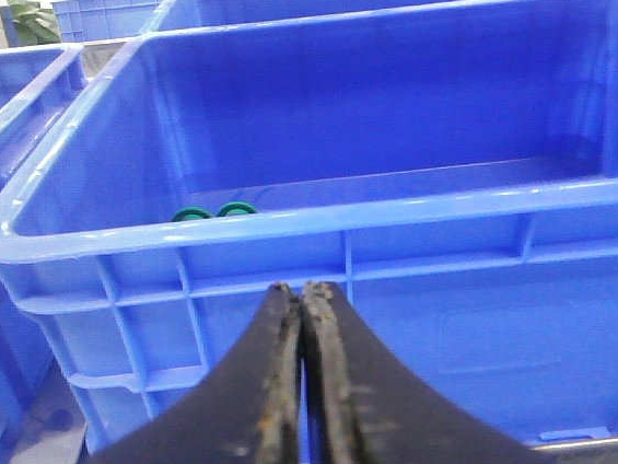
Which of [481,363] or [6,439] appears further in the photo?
[6,439]

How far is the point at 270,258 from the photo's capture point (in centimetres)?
20.9

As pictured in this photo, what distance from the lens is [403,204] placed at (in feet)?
0.66

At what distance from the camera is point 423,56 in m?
0.47

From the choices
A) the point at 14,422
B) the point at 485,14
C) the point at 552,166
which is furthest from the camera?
the point at 552,166

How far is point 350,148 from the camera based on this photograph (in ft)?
1.71

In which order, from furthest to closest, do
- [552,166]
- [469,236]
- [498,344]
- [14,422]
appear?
[552,166] → [14,422] → [498,344] → [469,236]

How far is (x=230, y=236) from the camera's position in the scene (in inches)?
7.64

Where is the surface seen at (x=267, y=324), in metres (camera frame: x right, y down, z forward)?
(-0.007, 0.017, 0.097)

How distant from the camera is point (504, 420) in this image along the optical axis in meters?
0.28

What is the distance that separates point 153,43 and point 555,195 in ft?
1.20

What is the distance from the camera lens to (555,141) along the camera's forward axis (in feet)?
1.75

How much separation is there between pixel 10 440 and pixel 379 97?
0.38 meters

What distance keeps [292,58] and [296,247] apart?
1.004 feet

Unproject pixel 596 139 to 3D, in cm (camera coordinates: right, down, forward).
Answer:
(26.9, -8.7, 50.7)

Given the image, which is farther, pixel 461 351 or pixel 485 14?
pixel 485 14

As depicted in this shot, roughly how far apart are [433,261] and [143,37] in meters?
0.35

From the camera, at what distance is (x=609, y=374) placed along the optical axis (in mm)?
264

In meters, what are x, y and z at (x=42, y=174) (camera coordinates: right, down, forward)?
(-0.124, -0.027, 0.248)

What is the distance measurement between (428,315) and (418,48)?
31.1 cm

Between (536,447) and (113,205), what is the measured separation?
0.27 meters

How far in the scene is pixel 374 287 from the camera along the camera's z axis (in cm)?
22.0

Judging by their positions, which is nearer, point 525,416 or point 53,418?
point 525,416
